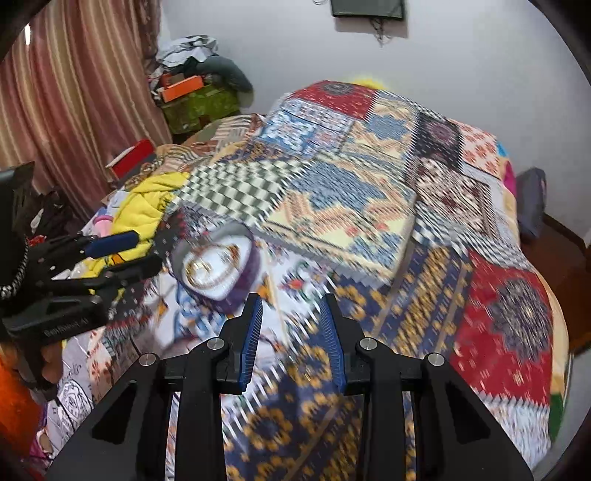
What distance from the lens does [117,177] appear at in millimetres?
906

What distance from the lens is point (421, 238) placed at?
0.238m

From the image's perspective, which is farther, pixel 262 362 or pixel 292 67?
pixel 292 67

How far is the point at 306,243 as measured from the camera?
256mm

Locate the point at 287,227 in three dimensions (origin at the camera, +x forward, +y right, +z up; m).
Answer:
(0.274, 0.000, 0.020)

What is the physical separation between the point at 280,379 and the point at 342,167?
1.051 feet

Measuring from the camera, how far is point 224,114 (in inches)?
57.87

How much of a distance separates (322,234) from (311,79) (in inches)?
55.99

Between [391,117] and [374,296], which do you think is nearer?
[374,296]

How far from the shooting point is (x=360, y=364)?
0.227ft

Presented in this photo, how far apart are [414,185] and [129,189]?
0.951m

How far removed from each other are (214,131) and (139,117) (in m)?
0.908

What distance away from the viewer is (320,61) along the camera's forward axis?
1.065m

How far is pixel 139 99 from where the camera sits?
3.946 ft

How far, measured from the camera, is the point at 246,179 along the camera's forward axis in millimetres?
322

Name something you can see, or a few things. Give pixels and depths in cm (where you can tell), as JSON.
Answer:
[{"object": "striped curtain", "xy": [74, 111]}, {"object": "box", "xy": [248, 275], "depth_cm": 23.1}]

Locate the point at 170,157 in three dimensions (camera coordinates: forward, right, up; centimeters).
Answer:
(83.6, -50.3, 37.6)
